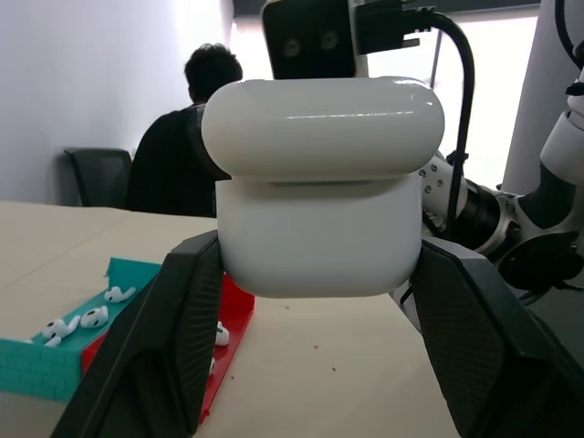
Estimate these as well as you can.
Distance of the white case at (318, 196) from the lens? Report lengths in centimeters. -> About 8 cm from the camera.
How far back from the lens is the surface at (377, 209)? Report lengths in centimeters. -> Around 8 cm.
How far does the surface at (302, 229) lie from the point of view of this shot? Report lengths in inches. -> Roughly 3 in.
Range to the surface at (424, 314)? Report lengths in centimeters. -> 9 cm.
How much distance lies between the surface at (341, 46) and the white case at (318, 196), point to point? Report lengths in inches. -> They're about 4 in apart.
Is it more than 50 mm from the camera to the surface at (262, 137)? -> Yes.
